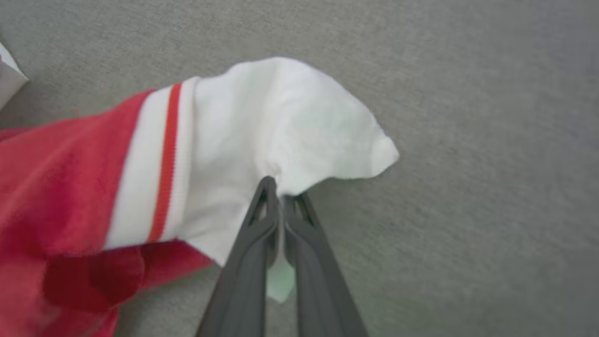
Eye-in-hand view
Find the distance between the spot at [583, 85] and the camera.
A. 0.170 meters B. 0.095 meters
A

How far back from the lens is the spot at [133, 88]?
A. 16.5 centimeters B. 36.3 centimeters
A

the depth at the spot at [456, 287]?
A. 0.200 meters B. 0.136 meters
B

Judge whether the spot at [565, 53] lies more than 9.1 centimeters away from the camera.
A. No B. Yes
B

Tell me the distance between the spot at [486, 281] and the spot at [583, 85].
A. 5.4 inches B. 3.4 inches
A

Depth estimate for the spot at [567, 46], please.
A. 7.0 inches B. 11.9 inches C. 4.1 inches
A

